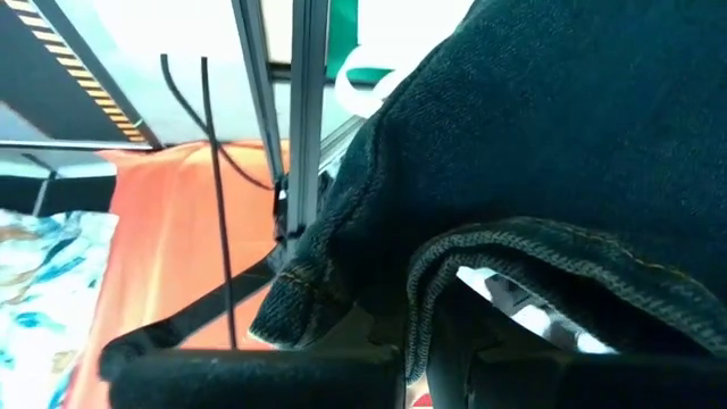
The photo places the spot at pixel column 226, row 307 at a depth of 18.4 inches.
The camera sees the spot at pixel column 141, row 350 at a depth of 16.3 inches.
Between the spot at pixel column 10, row 156 and the spot at pixel column 190, row 48, the one closer to the camera is the spot at pixel column 190, row 48.
A straight line from the spot at pixel column 141, row 350 to the spot at pixel column 165, row 214 would be 74.3 inches long.
The distance between the lens and the spot at pixel column 115, row 323 is 75.0 inches.
The depth at the spot at pixel column 165, row 214 is 81.7 inches.
The spot at pixel column 157, row 44 appears at a camera distance of 13.6 inches.
